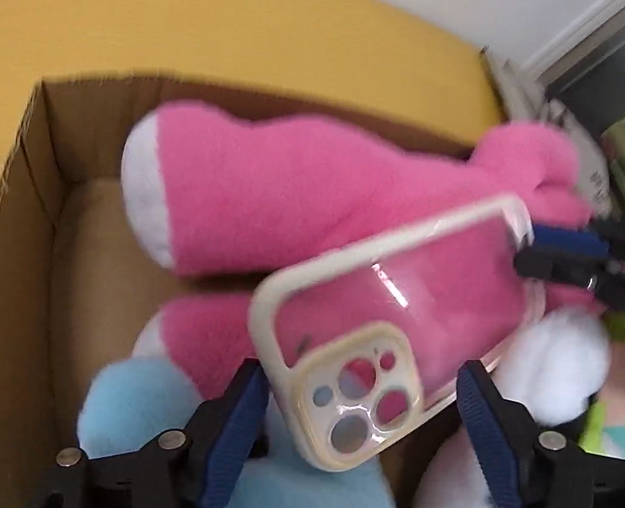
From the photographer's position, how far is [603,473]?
5.3 cm

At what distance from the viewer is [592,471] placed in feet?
0.171

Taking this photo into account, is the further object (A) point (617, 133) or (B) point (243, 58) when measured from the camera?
(A) point (617, 133)

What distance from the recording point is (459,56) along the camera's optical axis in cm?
48.7

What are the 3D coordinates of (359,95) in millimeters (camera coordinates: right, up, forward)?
(38, 138, 304)

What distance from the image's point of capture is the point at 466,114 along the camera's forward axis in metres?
0.394

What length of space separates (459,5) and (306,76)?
49.0 centimetres

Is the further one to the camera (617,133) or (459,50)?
(617,133)

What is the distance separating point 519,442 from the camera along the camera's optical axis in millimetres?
68

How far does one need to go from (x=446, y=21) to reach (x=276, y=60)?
501mm

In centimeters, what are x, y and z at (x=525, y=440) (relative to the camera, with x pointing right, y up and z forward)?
(4.8, -4.4, 6.9)

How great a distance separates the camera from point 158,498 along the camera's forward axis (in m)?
0.058

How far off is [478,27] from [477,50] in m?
0.104

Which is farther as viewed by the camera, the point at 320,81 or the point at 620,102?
the point at 620,102

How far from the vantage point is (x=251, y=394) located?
10.1 cm

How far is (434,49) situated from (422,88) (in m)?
0.138

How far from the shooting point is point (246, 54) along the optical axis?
263mm
